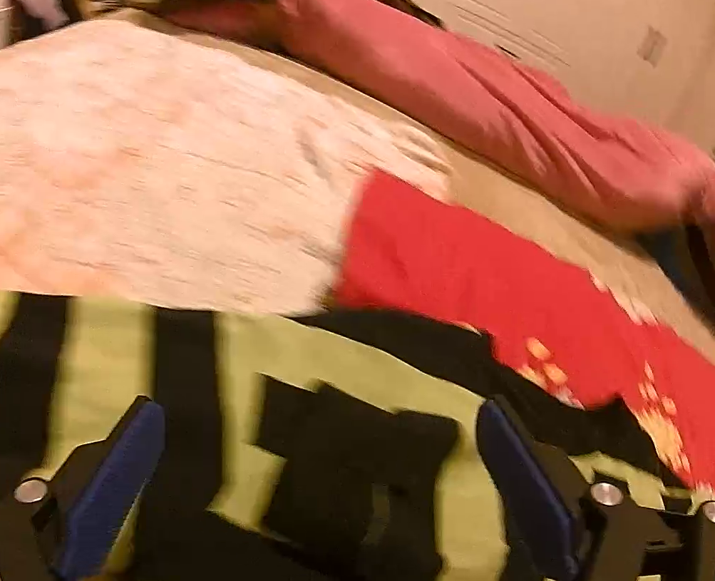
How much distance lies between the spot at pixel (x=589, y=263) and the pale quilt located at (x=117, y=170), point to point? approx. 23.7 inches
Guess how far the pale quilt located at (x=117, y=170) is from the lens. approx. 12.8 inches
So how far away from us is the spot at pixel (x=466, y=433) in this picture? approx. 10.0 inches
